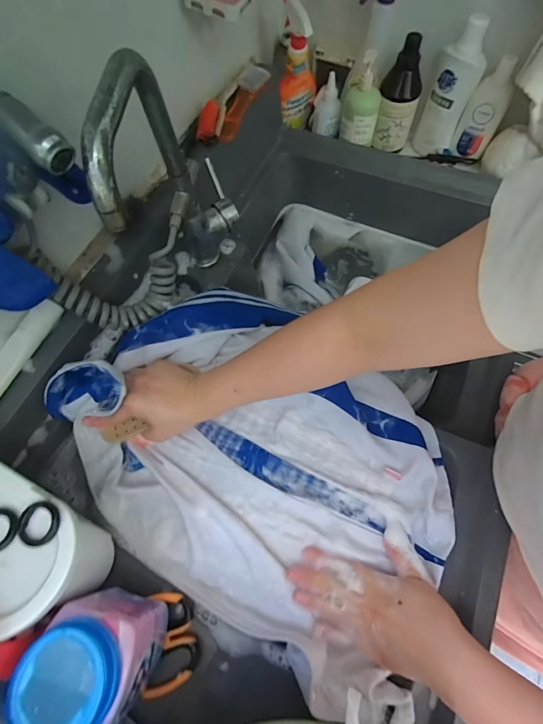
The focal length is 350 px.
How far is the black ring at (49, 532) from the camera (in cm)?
28.5
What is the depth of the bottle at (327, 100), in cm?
74.4
